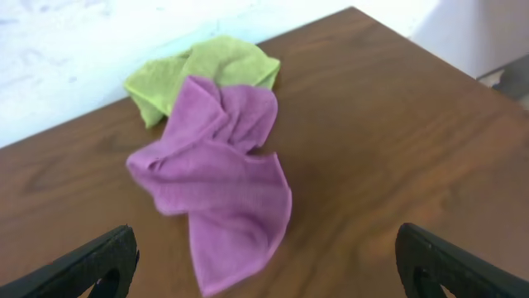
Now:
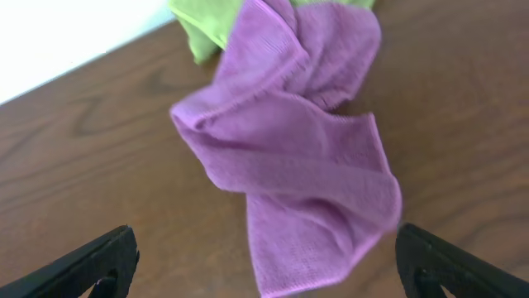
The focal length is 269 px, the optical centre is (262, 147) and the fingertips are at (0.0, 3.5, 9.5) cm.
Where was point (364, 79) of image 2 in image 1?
[269, 133]
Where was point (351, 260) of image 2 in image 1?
[266, 252]
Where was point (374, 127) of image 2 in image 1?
[277, 162]
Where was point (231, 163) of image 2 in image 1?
[176, 190]
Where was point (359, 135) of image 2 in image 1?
[268, 168]
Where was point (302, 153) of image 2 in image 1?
[228, 180]
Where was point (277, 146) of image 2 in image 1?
[210, 178]
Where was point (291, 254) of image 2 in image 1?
[224, 256]
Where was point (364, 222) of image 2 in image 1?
[273, 222]
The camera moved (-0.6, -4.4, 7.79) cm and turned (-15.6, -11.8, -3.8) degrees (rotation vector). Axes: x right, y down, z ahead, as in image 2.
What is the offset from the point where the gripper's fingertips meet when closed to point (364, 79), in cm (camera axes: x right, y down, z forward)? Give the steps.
Same point in image 1: (269, 133)
Lens distortion: small
Without the rotation = (269, 133) rotated by (15.6, 11.8, 3.8) degrees = (331, 57)
Disparity in x = 331 - 364 = -33 px
Pixels from centre = 331 - 262 = 69 px
Depth = (focal length · move right - pixels from centre · move ahead) / disparity = (269 · (-0.6) - 69 · 7.79) / (-33) = (-161.4 - 537.51) / (-33) = -698.91 / (-33) = 21.2 cm
Right of the camera = (x - centre x) · depth / focal length = (364 - 262) · 21.2 / 269 = 8.0 cm
Down from the camera = (y - centre y) · depth / focal length = (79 - 147) · 21.2 / 269 = -5.4 cm
From the fingertips = (right, down, depth) - fingertips = (8.0, -5.4, 21.2) - (0.0, 3.5, 9.5) = (8.0, -8.9, 11.7) cm
Is that point where the fingertips would close? no
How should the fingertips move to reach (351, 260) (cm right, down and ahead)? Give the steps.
Same point in image 1: (266, 252)
Lens distortion: small
Without the rotation = (266, 252) rotated by (15.6, 11.8, 3.8) degrees = (316, 177)
Disparity in y = 177 - 260 = -83 px
Pixels from centre = 177 - 147 = 30 px
Depth = (focal length · move down - pixels from centre · move ahead) / disparity = (269 · (-4.4) - 30 · 7.79) / (-83) = (-1183.6 - 233.7) / (-83) = -1417.3 / (-83) = 17.1 cm
Right of the camera = (x - centre x) · depth / focal length = (351 - 262) · 17.1 / 269 = 5.7 cm
Down from the camera = (y - centre y) · depth / focal length = (260 - 147) · 17.1 / 269 = 7.2 cm
From the fingertips = (right, down, depth) - fingertips = (5.7, 7.2, 17.1) - (0.0, 3.5, 9.5) = (5.7, 3.7, 7.6) cm
Is that point where the fingertips would close? no
